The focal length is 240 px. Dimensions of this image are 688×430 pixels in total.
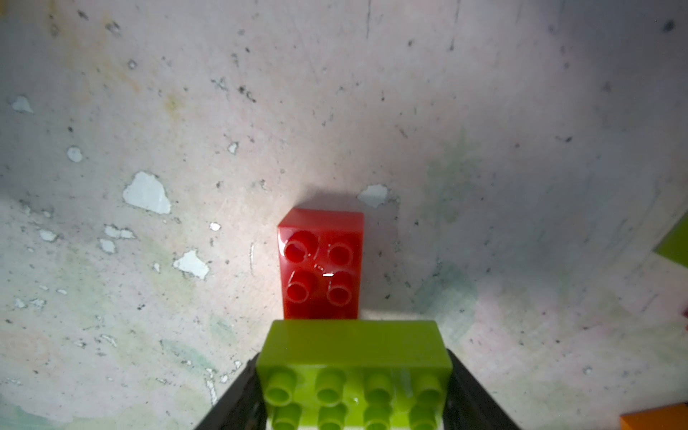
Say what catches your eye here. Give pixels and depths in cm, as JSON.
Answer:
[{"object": "lime plastic brick", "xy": [354, 372], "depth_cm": 6.8}, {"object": "red plastic brick", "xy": [320, 264], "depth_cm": 8.4}]

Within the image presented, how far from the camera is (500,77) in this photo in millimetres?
86

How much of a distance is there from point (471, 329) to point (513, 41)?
0.12 metres

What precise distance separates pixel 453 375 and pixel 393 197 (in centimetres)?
6.3

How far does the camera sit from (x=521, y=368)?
0.13 meters

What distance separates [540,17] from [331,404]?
131 mm

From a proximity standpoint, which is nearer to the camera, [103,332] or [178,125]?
[178,125]

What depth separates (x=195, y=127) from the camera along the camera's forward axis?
0.324ft

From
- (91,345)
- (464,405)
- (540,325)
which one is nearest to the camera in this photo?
(464,405)

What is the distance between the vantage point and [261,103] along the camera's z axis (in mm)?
94

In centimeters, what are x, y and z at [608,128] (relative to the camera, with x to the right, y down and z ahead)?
(9.7, -3.2, 9.0)

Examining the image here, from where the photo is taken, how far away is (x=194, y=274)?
0.12 metres

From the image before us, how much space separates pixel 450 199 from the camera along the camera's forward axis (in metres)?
0.10

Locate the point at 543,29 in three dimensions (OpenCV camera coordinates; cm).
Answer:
(6.6, -6.0, 8.1)

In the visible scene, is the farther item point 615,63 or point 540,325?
point 540,325

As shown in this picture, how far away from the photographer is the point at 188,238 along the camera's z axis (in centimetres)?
11.6

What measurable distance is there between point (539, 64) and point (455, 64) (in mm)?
29

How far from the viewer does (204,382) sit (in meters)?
0.15
